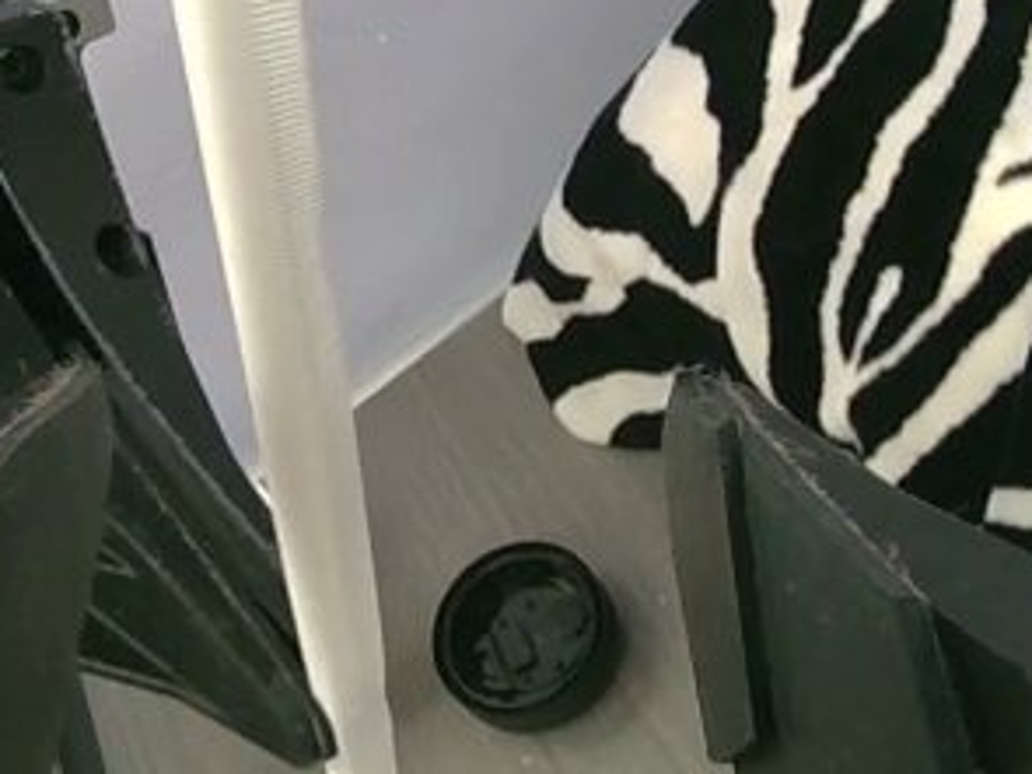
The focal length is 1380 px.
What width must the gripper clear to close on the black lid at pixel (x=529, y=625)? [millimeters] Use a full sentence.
For the black lid at pixel (x=529, y=625), the width is 89mm.
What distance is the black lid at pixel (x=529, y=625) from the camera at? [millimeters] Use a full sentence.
From the viewpoint of this photo, the black lid at pixel (x=529, y=625) is 681mm away.
